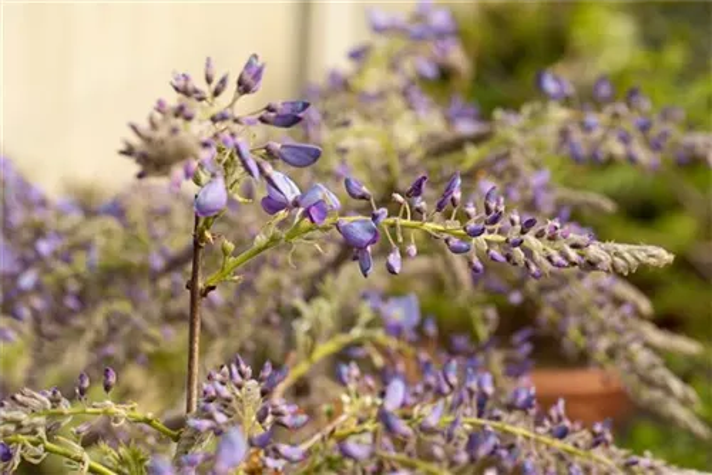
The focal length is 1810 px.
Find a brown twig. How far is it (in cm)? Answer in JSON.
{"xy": [194, 320], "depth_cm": 57.8}
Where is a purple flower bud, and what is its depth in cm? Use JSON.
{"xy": [295, 154], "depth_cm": 58.0}
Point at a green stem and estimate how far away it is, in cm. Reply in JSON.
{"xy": [331, 225], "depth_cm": 57.1}
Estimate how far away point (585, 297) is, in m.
0.848
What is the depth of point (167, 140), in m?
0.569
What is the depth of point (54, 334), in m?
0.870
